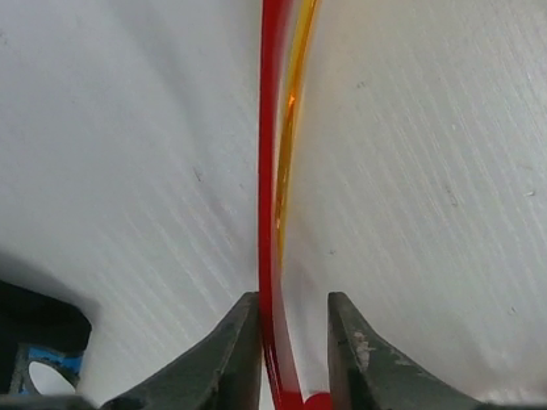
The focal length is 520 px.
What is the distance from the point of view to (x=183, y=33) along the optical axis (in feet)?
0.455

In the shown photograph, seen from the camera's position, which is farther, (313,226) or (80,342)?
(80,342)

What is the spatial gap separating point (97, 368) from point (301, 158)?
11.3cm

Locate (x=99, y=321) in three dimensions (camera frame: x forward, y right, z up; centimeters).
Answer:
(18.0, -6.1, -4.1)

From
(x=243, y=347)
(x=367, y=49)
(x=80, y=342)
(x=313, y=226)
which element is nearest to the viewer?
(x=243, y=347)

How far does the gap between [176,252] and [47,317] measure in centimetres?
5.0

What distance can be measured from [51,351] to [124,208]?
0.056 metres

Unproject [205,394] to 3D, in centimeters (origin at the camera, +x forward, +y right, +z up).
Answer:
(7.6, -1.0, -2.9)

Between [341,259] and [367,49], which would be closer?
[367,49]

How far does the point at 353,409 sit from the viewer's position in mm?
84

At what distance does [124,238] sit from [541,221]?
0.125 m

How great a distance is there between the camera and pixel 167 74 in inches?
5.65

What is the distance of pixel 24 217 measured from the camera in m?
0.170

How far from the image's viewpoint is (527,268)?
144 mm

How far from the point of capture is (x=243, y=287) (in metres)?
0.164

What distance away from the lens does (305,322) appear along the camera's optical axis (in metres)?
0.165

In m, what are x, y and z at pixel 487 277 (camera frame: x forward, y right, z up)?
(0.148, 0.063, -0.022)

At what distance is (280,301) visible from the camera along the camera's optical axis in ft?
0.528

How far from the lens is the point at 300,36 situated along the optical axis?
132mm

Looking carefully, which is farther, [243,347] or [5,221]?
[5,221]

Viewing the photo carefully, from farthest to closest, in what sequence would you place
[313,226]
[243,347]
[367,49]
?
[313,226] > [367,49] > [243,347]

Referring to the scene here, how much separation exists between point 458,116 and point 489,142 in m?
0.011

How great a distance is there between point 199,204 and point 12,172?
6.1 cm
